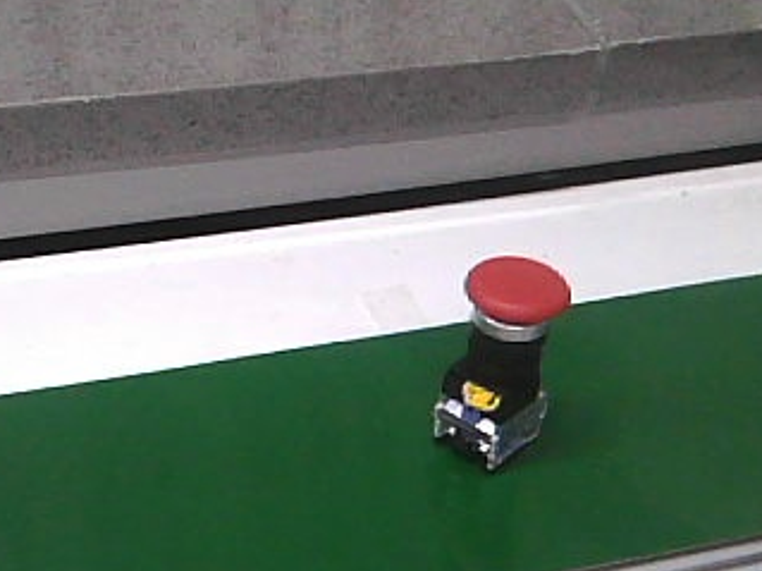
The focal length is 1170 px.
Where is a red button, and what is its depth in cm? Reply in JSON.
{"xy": [521, 292], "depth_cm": 42.1}
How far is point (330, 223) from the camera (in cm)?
70.6
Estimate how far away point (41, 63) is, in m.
0.639
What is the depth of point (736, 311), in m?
0.532
